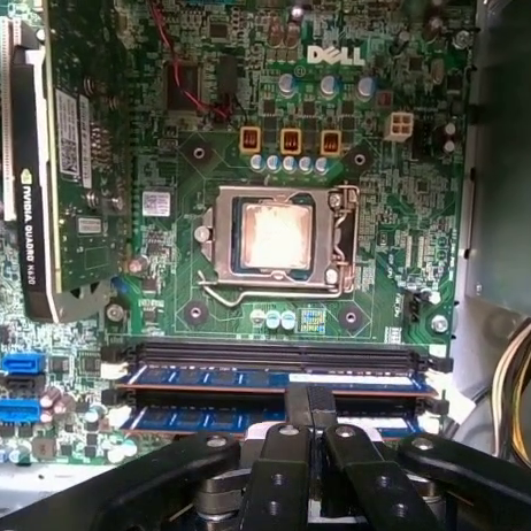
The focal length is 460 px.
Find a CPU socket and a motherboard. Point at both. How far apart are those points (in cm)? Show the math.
CPU socket: pixel (279, 238), depth ≈ 21.2 cm
Motherboard: pixel (210, 177), depth ≈ 21.2 cm
Offset in the image plane ≈ 4.3 cm
Depth offset = 21.2 - 21.2 = 0.0 cm
Straight-line distance = sqrt(offset in the image plane^2 + depth offset^2) = sqrt(4.3^2 + 0.0^2) = 4.3 cm
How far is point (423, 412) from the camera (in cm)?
21.1
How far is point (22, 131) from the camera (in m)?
0.143
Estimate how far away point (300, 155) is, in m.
0.210
